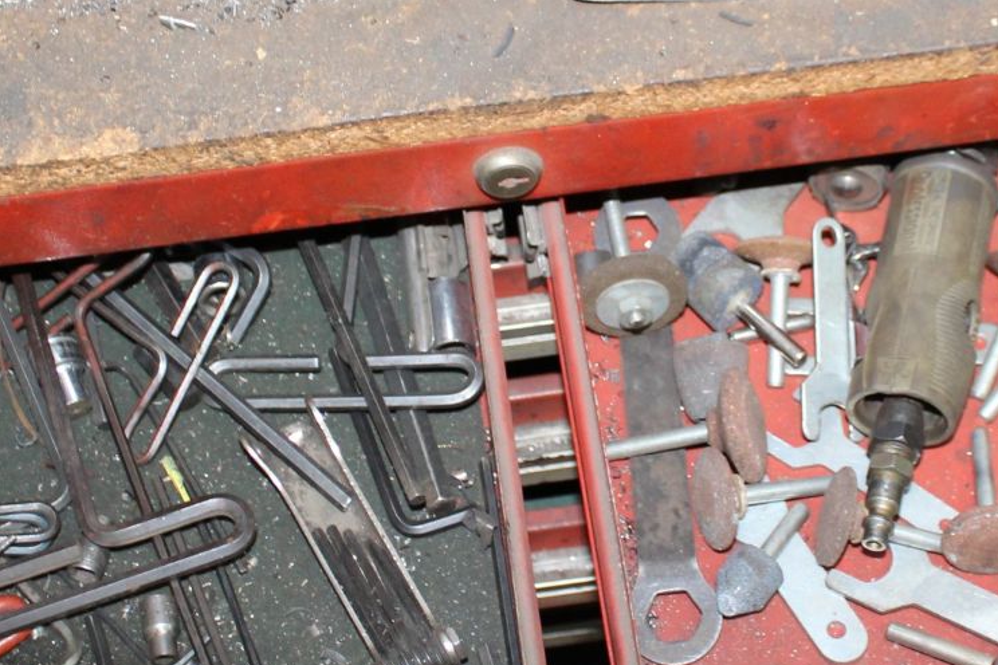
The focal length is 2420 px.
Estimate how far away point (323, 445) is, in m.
0.796
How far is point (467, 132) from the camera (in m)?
0.747
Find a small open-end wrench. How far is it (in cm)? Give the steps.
Position in the image: (663, 508)
Edges: (643, 334), (679, 664)
Span in the image = √((679 − 643)² + (664 − 334)²) = 332 px
Physical span ≈ 10.6 cm
Depth = focal length × physical span / span in the image = 2420 × 10.6 / 332 = 77.3 cm
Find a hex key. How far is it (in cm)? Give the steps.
Position in the image: (82, 499)
Edges: (24, 278), (107, 602)
Span in the image = √((107 − 24)² + (602 − 278)²) = 334 px
Physical span ≈ 10.6 cm
Depth = focal length × physical span / span in the image = 2420 × 10.6 / 334 = 76.8 cm
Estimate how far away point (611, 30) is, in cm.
75.4
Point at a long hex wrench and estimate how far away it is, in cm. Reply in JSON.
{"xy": [177, 586], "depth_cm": 77.1}
